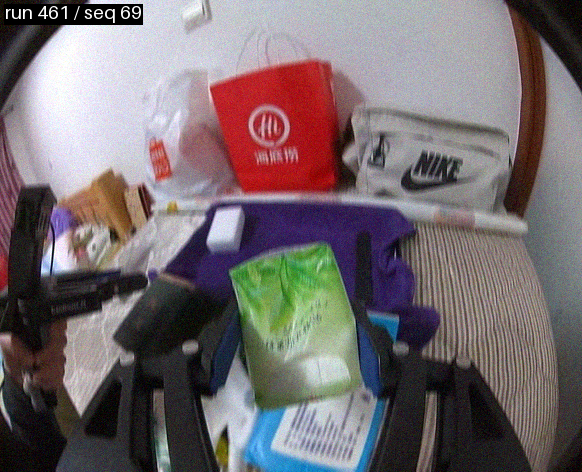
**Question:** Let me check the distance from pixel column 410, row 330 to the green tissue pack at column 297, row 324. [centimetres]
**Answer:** My estimate is 14.8cm.

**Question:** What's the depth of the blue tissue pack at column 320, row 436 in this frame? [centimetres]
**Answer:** The camera is 11.6cm from the blue tissue pack at column 320, row 436.

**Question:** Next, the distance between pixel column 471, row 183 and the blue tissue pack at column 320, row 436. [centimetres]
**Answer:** roughly 41.6cm

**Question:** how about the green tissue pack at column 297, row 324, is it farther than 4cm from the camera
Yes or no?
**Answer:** yes

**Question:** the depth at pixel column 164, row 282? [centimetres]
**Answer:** I'd say 25.1cm.

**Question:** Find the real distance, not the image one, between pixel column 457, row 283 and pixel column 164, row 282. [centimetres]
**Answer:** I'd say 39.6cm.

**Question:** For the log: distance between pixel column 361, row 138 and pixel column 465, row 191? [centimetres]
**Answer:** Around 21.3cm, point to point.

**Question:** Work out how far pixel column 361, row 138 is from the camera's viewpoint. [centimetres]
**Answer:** 36.7cm.

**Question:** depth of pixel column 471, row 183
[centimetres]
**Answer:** Maybe 28.9cm.

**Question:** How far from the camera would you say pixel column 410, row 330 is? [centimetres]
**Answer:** Maybe 18.5cm.

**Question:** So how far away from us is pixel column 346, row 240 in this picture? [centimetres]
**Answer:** The depth is 34.1cm.

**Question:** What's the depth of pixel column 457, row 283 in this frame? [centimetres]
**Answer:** That's 25.1cm.

